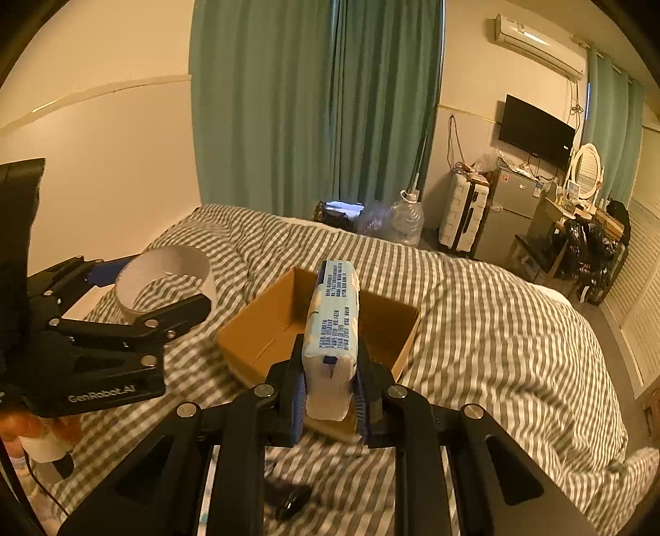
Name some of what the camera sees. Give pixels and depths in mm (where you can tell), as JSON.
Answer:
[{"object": "ring", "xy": [165, 264]}, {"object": "box", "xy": [256, 330], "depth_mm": 390}, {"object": "pale blue tissue pack", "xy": [334, 330], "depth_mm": 92}]

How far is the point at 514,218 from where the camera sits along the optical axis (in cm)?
158.6

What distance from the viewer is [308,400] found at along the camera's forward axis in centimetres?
9.7

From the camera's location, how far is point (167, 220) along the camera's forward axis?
0.791 metres

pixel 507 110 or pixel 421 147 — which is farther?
pixel 421 147

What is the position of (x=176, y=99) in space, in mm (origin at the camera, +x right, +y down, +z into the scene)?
(-549, -636, 627)

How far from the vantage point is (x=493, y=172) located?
1.591 m

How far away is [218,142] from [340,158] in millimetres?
1483

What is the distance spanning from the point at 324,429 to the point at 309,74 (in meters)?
2.134

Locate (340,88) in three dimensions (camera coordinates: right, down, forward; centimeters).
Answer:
(10.4, -166.5, 181.2)

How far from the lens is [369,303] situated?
0.392 metres

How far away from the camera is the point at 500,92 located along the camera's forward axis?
1346 millimetres

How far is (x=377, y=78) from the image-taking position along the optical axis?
1.703m

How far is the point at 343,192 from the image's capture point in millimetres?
2482

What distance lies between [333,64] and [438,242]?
1.863m

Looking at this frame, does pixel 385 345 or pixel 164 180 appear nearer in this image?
pixel 385 345

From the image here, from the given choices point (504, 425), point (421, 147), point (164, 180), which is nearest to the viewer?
point (504, 425)

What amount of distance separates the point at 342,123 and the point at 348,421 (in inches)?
93.96
